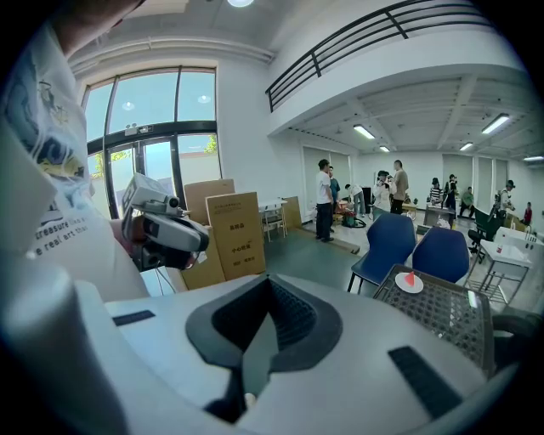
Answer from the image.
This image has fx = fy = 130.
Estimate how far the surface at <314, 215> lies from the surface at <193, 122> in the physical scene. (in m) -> approximately 4.327 m
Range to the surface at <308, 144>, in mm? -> approximately 3887 mm
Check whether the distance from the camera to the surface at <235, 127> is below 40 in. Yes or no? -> no
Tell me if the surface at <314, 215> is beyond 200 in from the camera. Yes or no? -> no
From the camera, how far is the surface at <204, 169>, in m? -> approximately 2.710 m
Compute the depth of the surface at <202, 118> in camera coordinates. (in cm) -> approximately 239.0 cm
